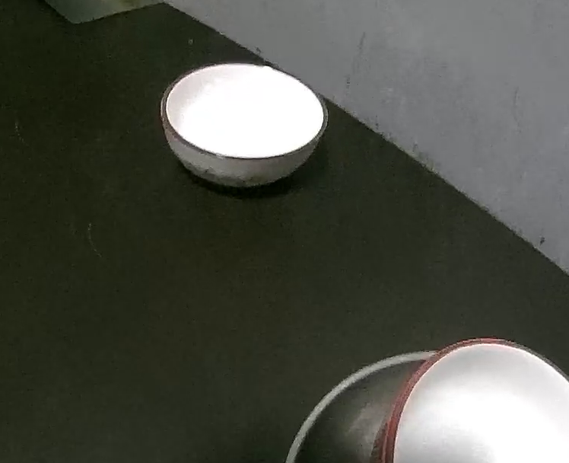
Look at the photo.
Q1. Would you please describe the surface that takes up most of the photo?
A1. It is a flat, very dark surface that meets a grey wall.

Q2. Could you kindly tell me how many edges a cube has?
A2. A cube has twelve edges.

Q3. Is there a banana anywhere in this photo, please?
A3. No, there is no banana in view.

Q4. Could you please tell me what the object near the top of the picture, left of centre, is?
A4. It is a round bowl with a white inside and a dark rim.

Q5. In this photo, does the red-rimmed bowl at pixel (x=500, y=435) lie less than 0.3 meters from the point the shot was taken from? Reply YES or NO.
A5. YES

